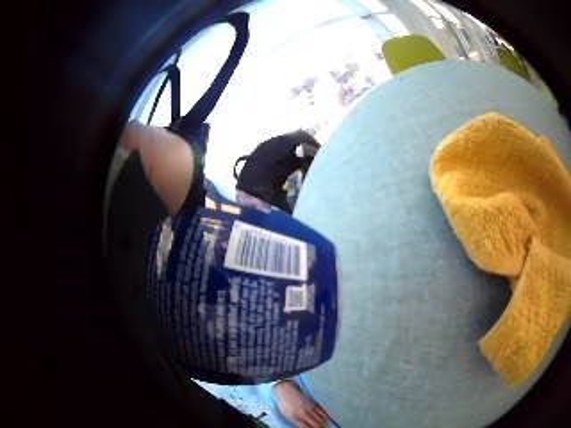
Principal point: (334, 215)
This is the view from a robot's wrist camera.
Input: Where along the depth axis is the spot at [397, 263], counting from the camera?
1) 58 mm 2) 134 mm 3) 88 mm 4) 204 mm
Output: 2) 134 mm
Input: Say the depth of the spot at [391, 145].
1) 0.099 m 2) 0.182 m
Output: 2) 0.182 m
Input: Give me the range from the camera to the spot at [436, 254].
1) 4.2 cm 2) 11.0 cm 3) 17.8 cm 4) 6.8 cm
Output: 2) 11.0 cm
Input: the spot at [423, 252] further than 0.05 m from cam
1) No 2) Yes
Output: 2) Yes
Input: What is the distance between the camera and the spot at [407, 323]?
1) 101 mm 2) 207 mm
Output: 1) 101 mm
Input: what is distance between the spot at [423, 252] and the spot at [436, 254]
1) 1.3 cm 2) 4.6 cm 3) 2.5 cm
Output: 1) 1.3 cm
